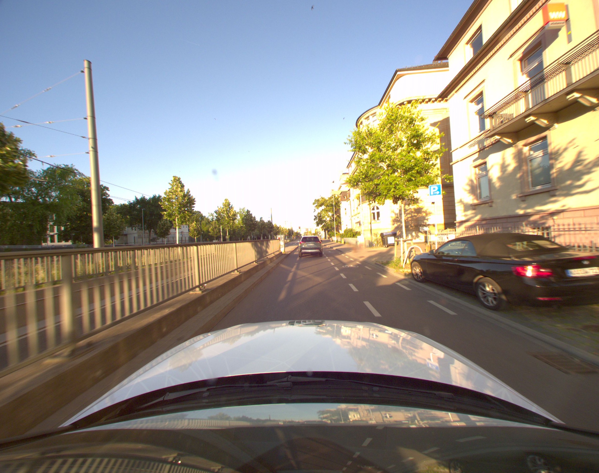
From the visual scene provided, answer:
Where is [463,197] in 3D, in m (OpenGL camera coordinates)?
(9.55, 2.20, -13.41)

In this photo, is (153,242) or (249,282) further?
(153,242)

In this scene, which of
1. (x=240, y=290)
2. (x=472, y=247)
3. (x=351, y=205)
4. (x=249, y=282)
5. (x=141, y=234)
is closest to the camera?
(x=472, y=247)

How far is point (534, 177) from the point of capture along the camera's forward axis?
9.36m

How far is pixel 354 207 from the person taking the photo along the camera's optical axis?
46.0 meters

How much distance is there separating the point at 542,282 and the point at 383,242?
61.5 ft

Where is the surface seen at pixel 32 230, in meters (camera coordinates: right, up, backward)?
(-50.34, 0.81, -41.54)

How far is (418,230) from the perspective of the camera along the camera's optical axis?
68.3 ft

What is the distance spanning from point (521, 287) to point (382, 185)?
6.54m

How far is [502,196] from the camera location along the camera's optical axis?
420 inches

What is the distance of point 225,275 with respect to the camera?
6.09 m

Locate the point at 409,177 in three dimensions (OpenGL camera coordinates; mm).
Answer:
(4251, 2281, -8991)

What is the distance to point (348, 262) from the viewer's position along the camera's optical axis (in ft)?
43.7

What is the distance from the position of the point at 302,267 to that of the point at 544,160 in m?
11.0

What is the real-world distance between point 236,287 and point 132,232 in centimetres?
8120

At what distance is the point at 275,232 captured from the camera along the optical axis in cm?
6492

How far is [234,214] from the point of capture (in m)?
26.2

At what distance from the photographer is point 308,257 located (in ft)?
57.7

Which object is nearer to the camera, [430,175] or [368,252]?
[430,175]

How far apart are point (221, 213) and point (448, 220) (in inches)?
928

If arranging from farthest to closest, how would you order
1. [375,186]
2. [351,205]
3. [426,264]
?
[351,205]
[375,186]
[426,264]

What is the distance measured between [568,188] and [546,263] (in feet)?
23.8
